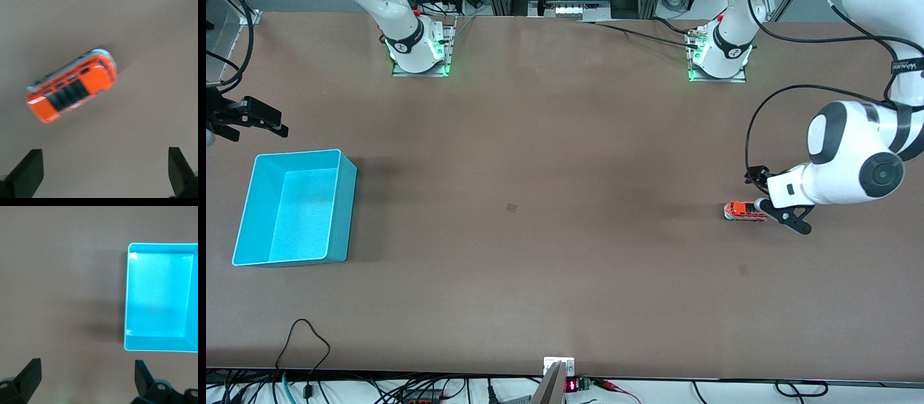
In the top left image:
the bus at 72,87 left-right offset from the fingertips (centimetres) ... left by 5
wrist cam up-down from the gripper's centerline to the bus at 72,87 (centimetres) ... up by 4
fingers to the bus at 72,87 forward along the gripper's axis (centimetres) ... 9
